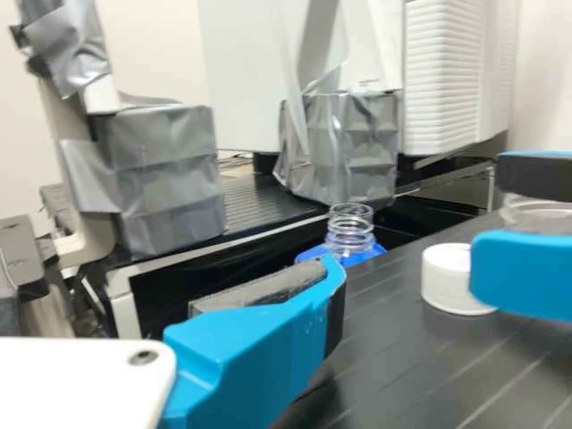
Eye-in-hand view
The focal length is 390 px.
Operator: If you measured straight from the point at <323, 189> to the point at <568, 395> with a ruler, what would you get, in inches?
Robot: 11.5 in
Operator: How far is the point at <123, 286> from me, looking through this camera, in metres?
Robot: 0.307 m
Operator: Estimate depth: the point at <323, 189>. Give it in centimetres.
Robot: 41.6 cm
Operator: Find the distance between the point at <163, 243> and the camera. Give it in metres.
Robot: 0.315 m
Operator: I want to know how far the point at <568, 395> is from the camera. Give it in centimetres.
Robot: 14.9 cm
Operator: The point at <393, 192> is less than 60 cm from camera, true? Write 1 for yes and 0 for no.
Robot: 1
